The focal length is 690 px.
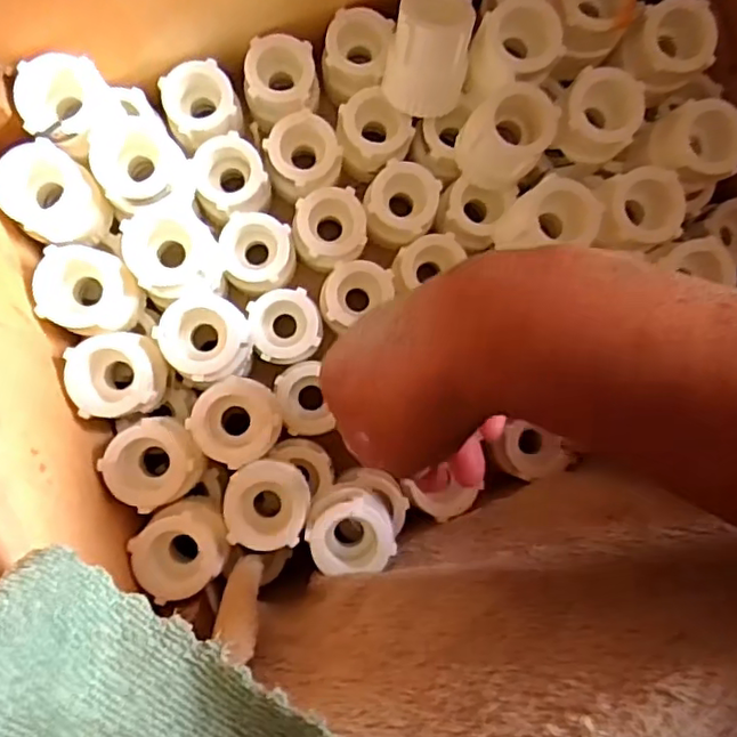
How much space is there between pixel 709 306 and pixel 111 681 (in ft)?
0.581

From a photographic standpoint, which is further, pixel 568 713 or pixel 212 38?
pixel 212 38

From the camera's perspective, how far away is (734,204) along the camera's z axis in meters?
0.377

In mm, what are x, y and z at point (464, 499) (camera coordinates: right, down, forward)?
(51, 69, 363)

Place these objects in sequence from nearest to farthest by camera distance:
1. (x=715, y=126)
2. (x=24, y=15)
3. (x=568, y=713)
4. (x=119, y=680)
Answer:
(x=568, y=713)
(x=119, y=680)
(x=24, y=15)
(x=715, y=126)

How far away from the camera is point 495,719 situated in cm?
16.1

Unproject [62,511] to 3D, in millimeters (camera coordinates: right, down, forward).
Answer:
(-111, 52, 251)

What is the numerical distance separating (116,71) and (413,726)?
1.036 ft

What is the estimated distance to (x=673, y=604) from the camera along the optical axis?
0.182 m

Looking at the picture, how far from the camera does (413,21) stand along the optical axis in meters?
0.316

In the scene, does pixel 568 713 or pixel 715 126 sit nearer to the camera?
pixel 568 713

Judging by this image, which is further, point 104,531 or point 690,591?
point 104,531

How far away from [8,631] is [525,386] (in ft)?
0.447

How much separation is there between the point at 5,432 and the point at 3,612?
85 mm

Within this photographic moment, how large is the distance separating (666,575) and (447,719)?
0.077 metres

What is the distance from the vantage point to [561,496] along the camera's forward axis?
0.307 metres

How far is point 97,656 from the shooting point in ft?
0.590

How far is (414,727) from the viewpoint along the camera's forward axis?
0.555 feet

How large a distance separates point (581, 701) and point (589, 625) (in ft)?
0.109

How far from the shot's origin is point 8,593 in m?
0.163

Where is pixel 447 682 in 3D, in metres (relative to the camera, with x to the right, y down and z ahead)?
(0.021, 0.083, 0.182)

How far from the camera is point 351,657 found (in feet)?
0.729

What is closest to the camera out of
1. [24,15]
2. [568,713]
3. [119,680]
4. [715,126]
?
[568,713]
